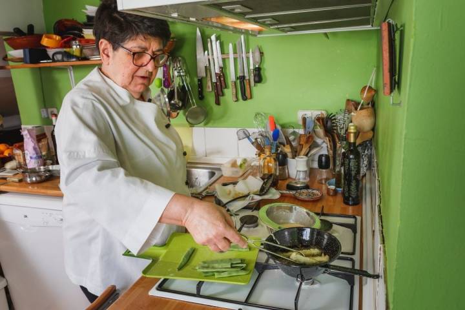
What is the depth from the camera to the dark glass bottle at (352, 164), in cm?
141.5
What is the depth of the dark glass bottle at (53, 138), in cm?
238.1
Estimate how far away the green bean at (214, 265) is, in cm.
93.0
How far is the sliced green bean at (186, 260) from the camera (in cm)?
100.4
